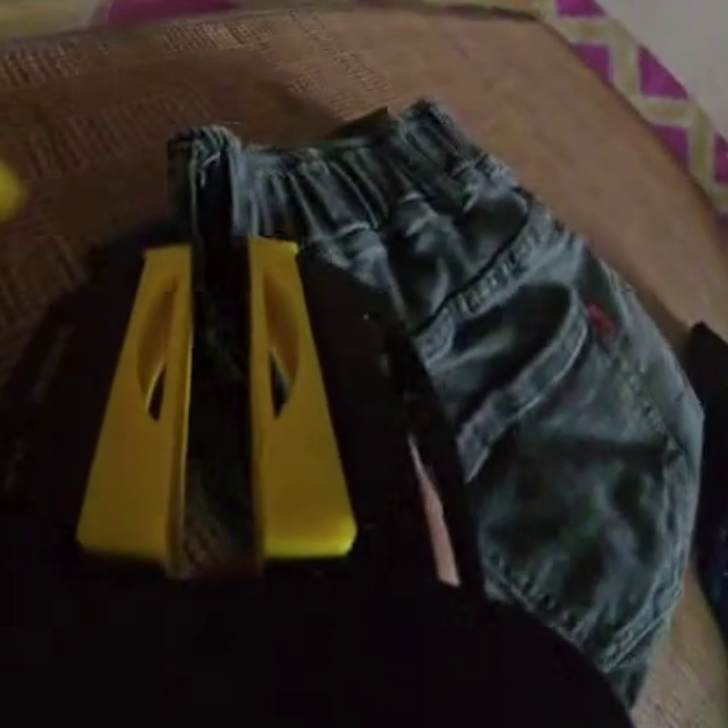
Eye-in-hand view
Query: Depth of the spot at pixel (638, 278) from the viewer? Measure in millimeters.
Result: 692 mm from the camera.
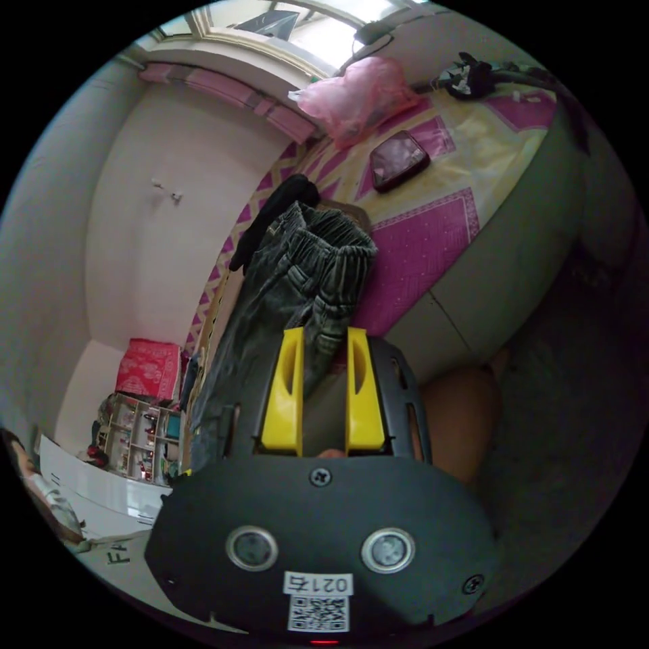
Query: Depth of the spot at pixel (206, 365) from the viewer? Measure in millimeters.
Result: 913 mm from the camera.
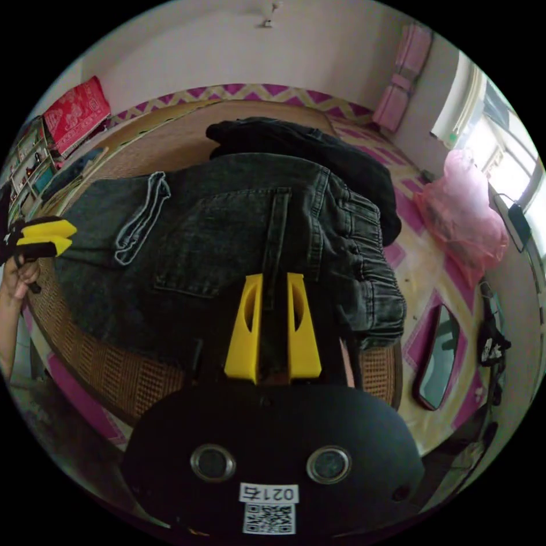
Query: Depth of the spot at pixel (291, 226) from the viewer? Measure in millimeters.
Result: 173 mm from the camera.
